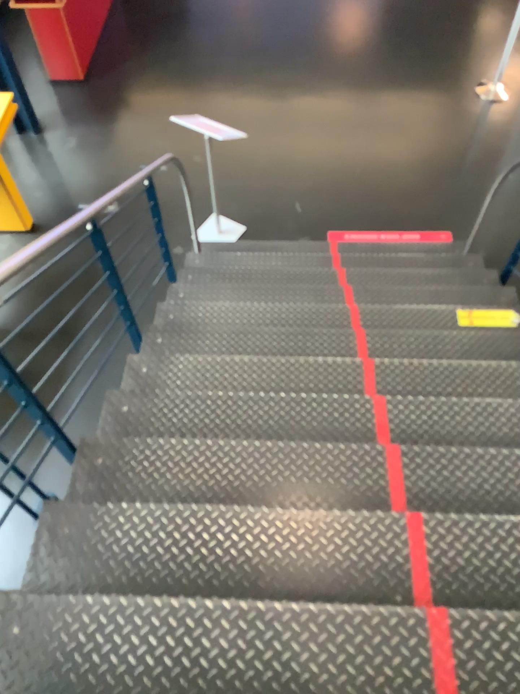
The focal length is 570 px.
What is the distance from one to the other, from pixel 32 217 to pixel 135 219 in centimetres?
87

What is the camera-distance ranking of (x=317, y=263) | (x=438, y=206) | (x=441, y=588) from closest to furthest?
(x=441, y=588)
(x=317, y=263)
(x=438, y=206)

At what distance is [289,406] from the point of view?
2.36 m

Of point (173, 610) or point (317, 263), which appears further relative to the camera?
point (317, 263)

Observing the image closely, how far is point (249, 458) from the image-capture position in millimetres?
2068

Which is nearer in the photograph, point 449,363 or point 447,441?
point 447,441

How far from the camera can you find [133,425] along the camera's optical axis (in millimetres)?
2285

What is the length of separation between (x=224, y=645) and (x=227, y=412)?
3.39ft

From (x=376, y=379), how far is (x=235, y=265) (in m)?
1.70

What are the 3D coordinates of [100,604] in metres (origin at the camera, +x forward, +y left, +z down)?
(1.46, 0.41, 0.68)

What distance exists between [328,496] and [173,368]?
107 cm

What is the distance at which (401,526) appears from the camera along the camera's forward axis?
1.71 metres

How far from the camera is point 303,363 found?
2.67m

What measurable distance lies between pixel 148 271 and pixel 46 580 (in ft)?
9.48

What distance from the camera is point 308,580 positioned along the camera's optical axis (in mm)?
1608

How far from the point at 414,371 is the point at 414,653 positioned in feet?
4.71

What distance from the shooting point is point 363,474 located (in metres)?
1.98

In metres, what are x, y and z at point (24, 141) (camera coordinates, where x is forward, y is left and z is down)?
(4.59, 1.88, -1.60)

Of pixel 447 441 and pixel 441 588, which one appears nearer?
pixel 441 588

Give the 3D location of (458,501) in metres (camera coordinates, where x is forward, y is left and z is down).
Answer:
(1.86, -0.65, 0.53)

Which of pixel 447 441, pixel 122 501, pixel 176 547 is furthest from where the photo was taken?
pixel 447 441

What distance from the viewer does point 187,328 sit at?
10.1 ft

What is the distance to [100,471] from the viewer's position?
78.9 inches
